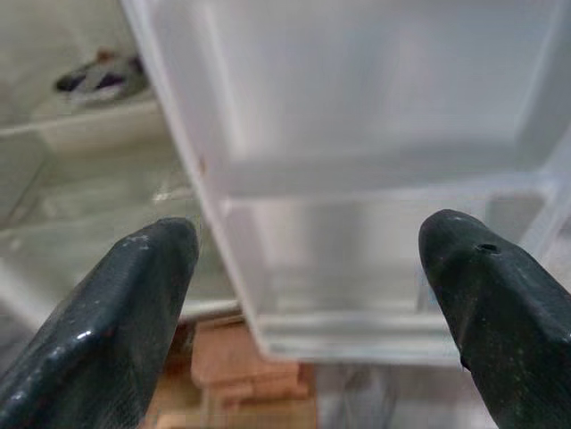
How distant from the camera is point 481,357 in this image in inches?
2.91

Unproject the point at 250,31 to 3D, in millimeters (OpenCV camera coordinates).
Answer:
(-31, -149, 297)

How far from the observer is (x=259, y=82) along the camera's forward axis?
13.04 inches

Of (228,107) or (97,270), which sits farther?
(228,107)

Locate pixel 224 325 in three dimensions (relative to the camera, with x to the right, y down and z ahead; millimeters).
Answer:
(-138, 244, 791)

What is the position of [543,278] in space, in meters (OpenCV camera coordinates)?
(0.046, 0.012, 0.065)

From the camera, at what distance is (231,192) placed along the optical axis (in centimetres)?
39.8

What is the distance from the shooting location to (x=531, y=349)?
6.1cm

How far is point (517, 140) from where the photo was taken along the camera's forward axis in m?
0.364

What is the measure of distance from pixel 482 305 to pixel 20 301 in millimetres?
805

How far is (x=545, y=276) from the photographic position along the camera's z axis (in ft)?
0.216

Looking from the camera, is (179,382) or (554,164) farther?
(179,382)

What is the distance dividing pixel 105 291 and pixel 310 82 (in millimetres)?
302

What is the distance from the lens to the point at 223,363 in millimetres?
738

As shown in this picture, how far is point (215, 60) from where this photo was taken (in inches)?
12.42

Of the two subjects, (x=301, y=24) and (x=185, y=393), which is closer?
(x=301, y=24)

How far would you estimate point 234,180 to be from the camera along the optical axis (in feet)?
1.290

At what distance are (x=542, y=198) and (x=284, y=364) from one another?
55.5 cm

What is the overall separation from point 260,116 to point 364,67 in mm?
107

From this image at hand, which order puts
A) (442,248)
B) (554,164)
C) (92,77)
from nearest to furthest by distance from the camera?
(442,248), (554,164), (92,77)

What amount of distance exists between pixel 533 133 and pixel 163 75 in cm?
35.2

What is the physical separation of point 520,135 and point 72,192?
2.633 feet

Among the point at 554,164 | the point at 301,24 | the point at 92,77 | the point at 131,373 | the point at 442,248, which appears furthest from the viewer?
the point at 92,77
